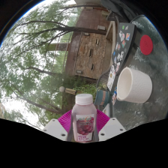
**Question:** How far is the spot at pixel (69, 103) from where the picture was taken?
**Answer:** Roughly 2.95 metres

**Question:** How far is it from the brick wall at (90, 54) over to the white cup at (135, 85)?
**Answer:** Roughly 3.25 metres

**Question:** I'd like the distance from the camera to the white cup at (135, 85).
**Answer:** Roughly 0.11 metres

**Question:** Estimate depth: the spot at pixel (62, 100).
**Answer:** Roughly 2.96 metres

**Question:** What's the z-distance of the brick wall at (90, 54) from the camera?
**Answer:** Roughly 3.02 metres

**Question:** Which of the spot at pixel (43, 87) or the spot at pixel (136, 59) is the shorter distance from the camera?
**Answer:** The spot at pixel (136, 59)

